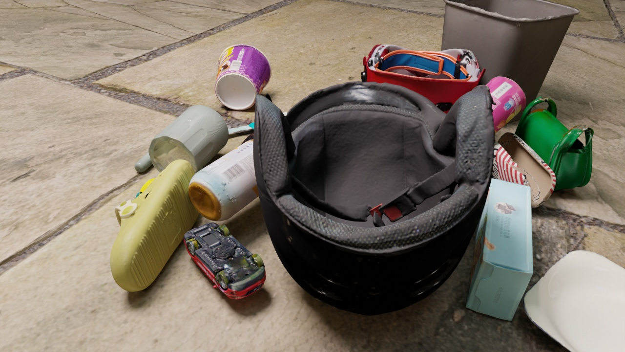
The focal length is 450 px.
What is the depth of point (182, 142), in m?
0.65
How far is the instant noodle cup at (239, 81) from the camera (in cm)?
89.1
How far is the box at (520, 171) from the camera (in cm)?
68.8
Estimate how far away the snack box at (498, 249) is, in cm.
53.1
